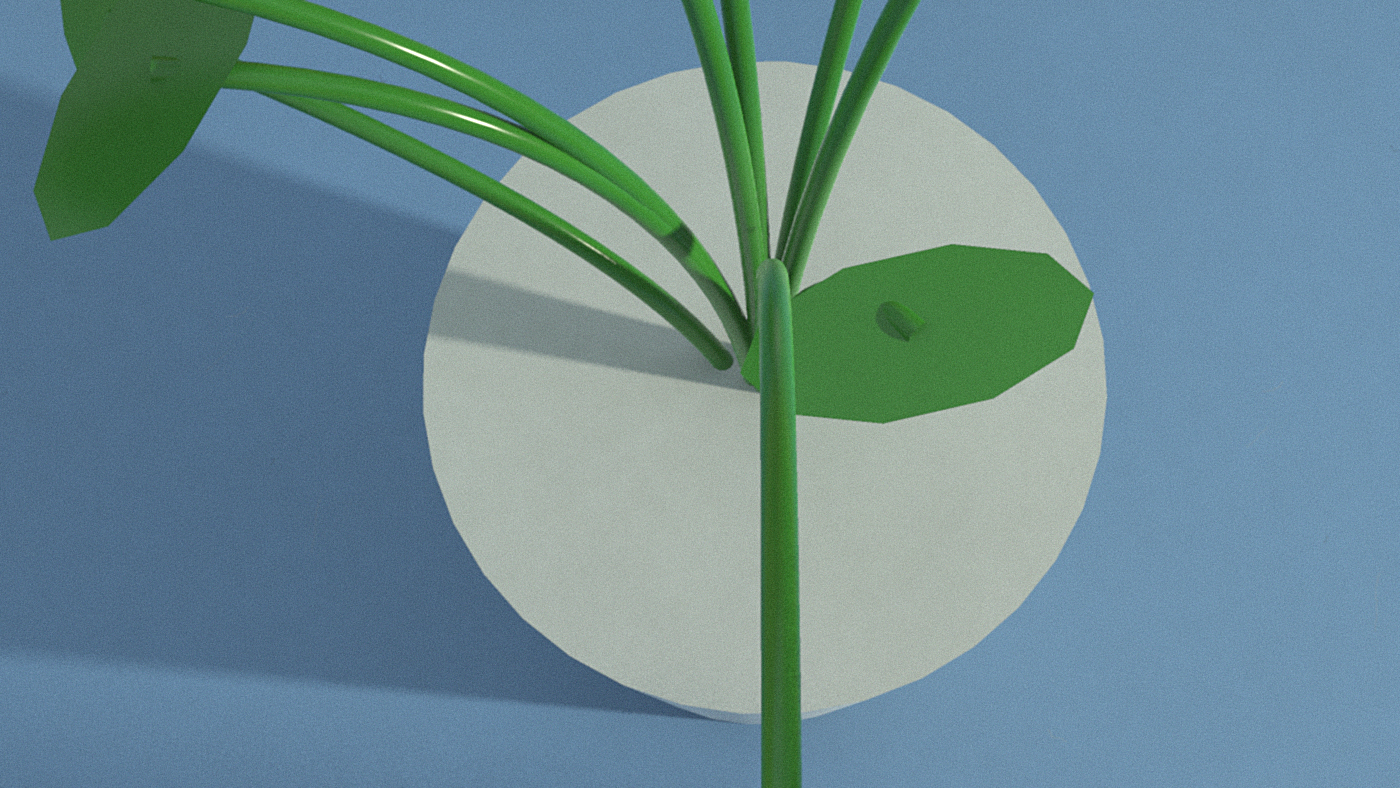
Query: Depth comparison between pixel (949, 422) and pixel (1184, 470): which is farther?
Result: Pixel (1184, 470).
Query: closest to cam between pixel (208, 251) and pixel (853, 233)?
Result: Pixel (853, 233).
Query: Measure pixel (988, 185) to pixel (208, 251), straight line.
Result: 19.9 cm.
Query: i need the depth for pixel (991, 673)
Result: 60.2 cm.
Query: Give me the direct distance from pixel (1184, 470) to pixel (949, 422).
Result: 12.7 cm.
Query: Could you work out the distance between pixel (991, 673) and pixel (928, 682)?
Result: 1.4 cm.
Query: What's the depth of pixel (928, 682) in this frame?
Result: 60.2 cm.
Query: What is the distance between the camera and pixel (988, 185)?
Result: 51.7 cm.
